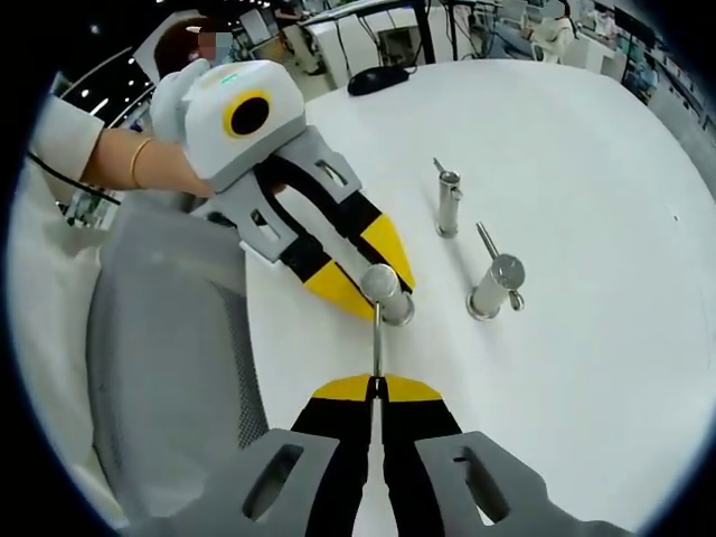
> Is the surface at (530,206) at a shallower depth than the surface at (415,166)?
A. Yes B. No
A. Yes
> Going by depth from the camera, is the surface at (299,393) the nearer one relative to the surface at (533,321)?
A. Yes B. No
B. No
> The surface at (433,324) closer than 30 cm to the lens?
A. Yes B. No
A. Yes
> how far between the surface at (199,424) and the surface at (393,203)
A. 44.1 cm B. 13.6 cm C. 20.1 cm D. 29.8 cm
D. 29.8 cm
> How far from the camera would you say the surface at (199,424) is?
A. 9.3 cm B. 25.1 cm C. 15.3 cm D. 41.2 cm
C. 15.3 cm
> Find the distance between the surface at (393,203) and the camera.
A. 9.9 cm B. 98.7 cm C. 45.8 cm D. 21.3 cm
D. 21.3 cm
